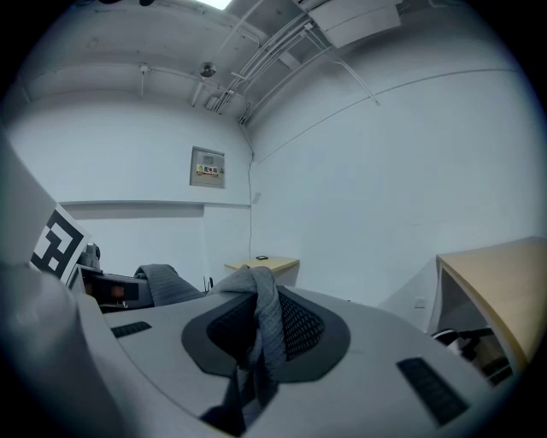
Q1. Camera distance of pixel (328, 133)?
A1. 1003 millimetres

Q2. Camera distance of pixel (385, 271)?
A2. 711 millimetres

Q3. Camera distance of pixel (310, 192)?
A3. 1170 millimetres

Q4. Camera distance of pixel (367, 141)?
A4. 782 millimetres

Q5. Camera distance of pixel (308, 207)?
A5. 1191 millimetres

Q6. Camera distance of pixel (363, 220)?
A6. 846 millimetres

